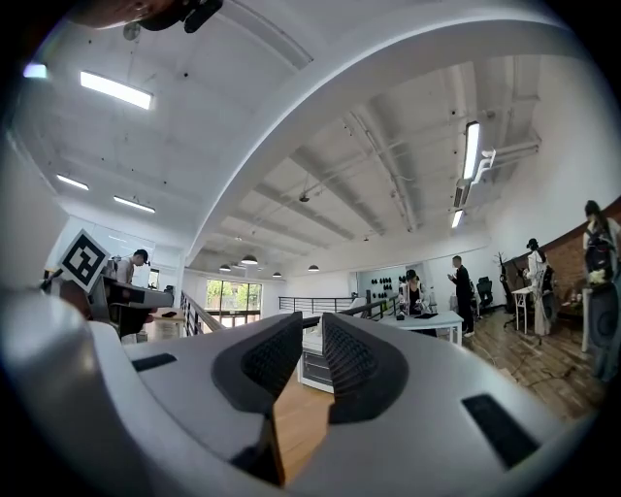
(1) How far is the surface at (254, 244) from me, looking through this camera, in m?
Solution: 6.311 meters.
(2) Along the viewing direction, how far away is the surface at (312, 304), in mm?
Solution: 7292 millimeters.
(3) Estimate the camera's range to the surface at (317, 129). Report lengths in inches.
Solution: 30.8 inches.
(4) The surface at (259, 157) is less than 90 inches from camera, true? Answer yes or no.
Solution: Yes.
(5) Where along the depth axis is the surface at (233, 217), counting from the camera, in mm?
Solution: 4703 millimeters.
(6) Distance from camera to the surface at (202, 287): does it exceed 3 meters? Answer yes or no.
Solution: Yes.
